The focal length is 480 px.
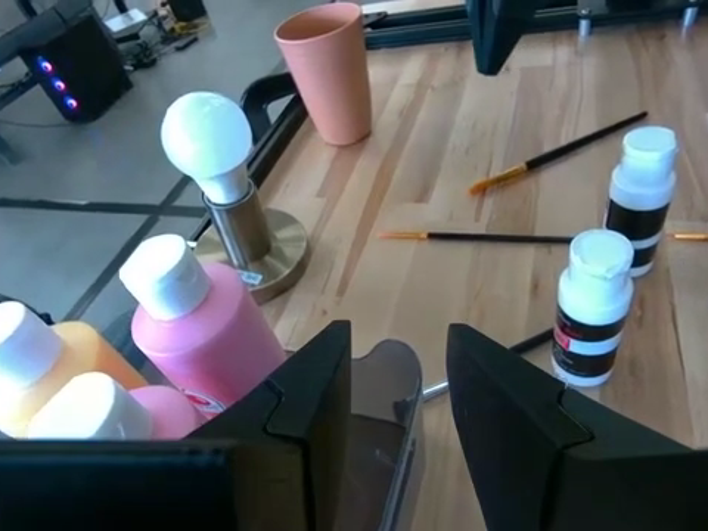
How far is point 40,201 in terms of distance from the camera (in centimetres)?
249.1

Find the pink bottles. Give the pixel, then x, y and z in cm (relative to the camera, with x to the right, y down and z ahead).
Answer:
[196, 316], at (-6.1, 2.0, 18.6)

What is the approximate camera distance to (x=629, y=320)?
0.296 meters

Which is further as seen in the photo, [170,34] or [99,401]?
[170,34]

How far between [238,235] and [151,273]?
0.640ft

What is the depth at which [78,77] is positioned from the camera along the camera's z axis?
295.1cm

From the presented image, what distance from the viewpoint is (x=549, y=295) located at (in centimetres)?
32.4

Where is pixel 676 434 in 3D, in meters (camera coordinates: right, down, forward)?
(0.169, 0.088, 0.245)

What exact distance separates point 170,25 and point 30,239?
7.565 ft

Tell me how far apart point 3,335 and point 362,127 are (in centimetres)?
40.5

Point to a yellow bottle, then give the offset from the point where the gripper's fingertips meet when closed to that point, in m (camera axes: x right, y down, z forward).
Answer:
(21,350), offset (-0.132, 0.011, 0.064)

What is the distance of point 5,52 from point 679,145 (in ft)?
11.330

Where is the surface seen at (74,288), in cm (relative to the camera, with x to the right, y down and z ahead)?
(-110.3, 9.1, 188.3)

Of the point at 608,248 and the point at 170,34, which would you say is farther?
the point at 170,34

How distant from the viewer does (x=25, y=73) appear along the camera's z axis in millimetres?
3092

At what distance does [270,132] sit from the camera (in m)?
0.552

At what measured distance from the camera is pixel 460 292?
1.131 ft

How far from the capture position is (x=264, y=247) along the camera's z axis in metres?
0.387
